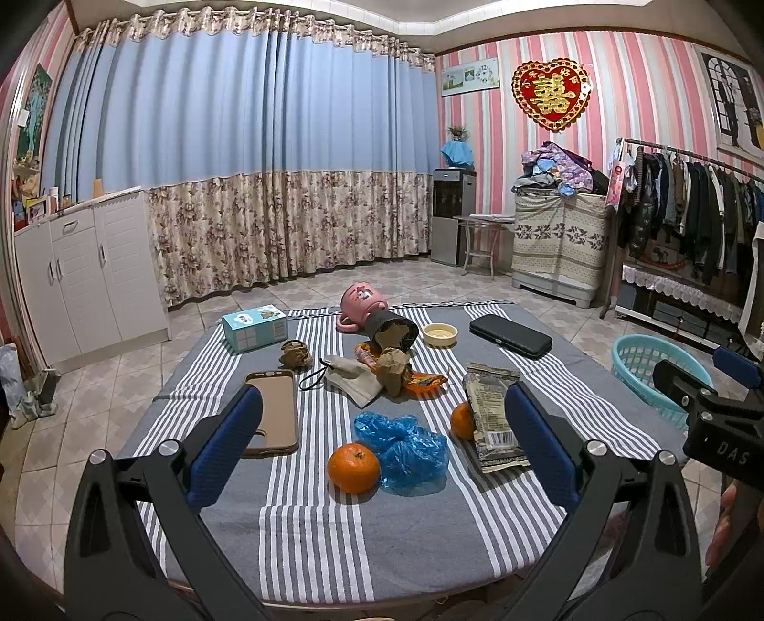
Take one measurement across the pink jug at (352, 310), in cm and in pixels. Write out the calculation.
True span ~ 10.2 cm
Edges: (336, 324), (376, 290)
Apparent span = sqrt((376 - 336)**2 + (324 - 290)**2) = 52 px
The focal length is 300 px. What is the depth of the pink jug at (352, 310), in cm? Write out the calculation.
Distance from the camera = focal length * true span / apparent span = 300 * 10.2 / 52 = 58.8 cm
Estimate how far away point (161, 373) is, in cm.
115.2
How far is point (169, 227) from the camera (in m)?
1.736
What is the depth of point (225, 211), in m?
2.014
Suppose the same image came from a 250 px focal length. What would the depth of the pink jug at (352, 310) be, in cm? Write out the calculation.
Distance from the camera = focal length * true span / apparent span = 250 * 10.2 / 52 = 49.0 cm
